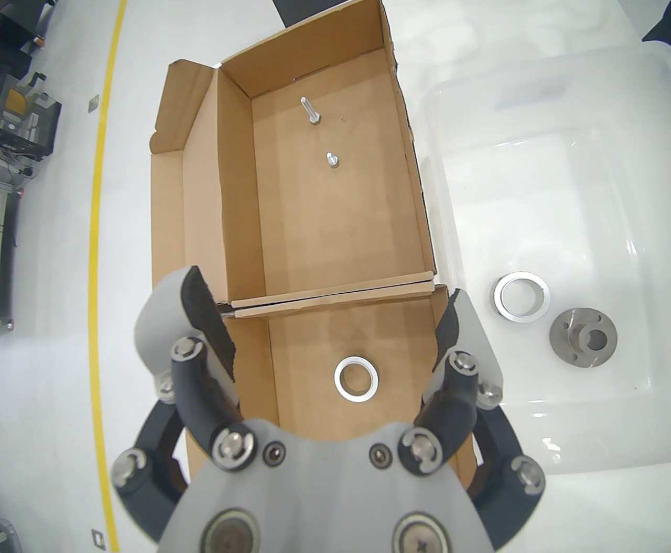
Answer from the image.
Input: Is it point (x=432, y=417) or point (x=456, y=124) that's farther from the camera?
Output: Probably point (x=456, y=124).
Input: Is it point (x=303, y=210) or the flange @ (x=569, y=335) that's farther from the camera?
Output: Probably point (x=303, y=210).
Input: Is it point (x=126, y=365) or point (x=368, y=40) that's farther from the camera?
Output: Probably point (x=126, y=365).
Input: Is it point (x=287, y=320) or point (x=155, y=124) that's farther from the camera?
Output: Probably point (x=155, y=124).
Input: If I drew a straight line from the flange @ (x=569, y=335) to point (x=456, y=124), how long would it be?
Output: About 0.23 m.
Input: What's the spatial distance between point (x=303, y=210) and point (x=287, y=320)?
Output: approx 0.15 m
